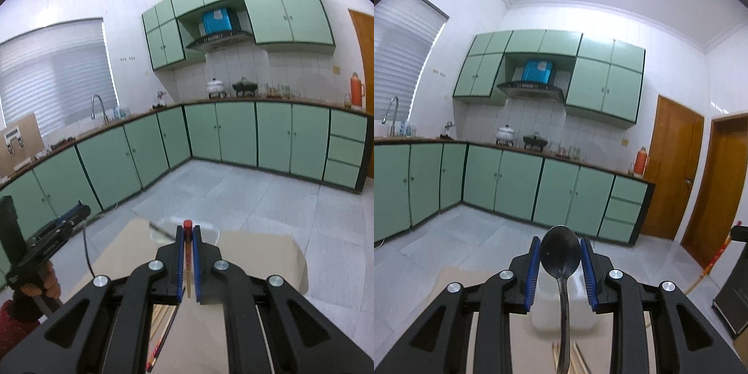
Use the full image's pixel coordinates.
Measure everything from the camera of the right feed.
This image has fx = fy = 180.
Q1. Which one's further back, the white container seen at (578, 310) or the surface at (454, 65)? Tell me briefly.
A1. I'd go with the surface at (454, 65).

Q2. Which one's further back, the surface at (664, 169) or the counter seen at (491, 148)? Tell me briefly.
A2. I'd go with the surface at (664, 169).

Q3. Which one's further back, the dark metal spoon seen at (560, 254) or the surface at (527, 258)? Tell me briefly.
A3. I'd go with the dark metal spoon seen at (560, 254).

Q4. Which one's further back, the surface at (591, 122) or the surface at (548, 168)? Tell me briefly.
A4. I'd go with the surface at (591, 122).

